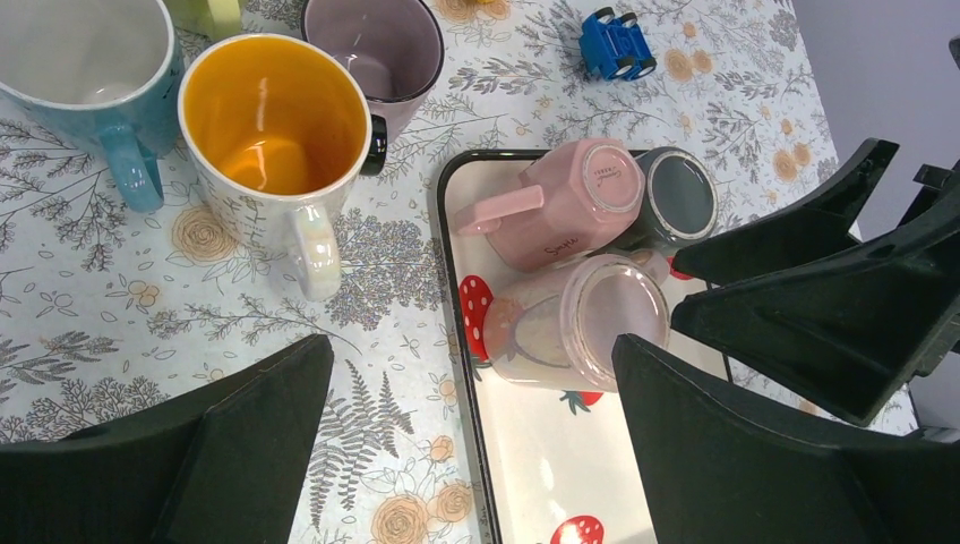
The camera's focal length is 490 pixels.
From the hand's current position, the pink mug is to the right.
The axial distance from the jaws to the handle near <131, 161> is 11.3 cm.
The lateral offset of the strawberry tray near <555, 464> from the gripper fingertips is 6.0 cm to the right.
The off-center distance of the handle near <131, 161> from the gripper centerline is 16.9 cm to the left.
Depth-wise, along the approach, the strawberry tray lies in front of the fingers by 5.3 cm.
